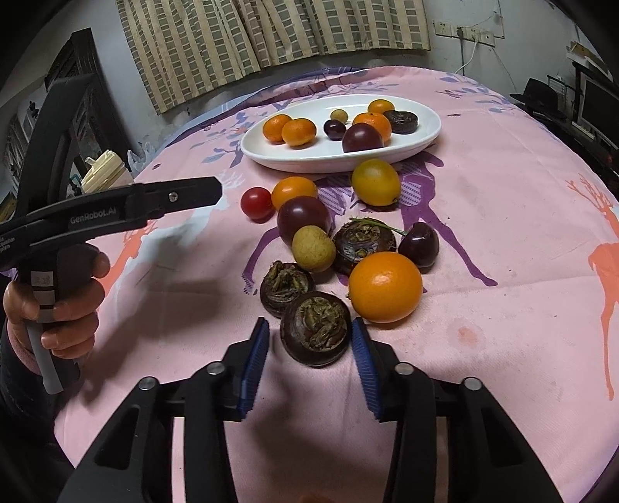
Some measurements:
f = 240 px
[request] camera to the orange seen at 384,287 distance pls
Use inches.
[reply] 4.1 in
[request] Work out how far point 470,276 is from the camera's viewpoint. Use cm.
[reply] 12.6 cm
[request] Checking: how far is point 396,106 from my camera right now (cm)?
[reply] 28.6 cm
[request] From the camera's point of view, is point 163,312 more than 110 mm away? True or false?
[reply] true
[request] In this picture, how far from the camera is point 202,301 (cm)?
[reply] 16.4 cm
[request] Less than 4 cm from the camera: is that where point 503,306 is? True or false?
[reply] false
